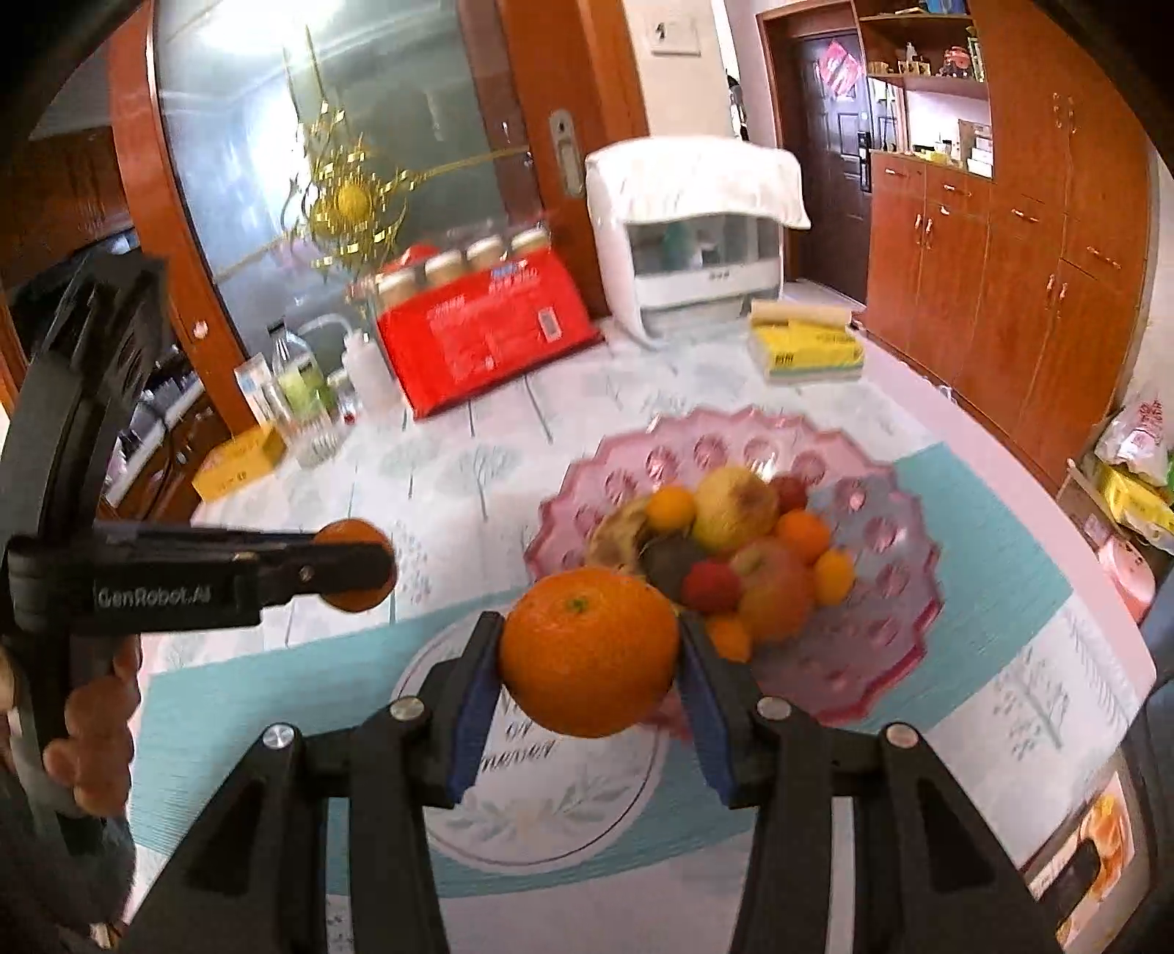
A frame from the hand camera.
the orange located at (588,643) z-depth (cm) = 9.6
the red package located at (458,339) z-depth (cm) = 55.1
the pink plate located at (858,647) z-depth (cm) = 23.1
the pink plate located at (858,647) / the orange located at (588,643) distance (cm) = 22.2
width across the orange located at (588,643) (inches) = 1.7
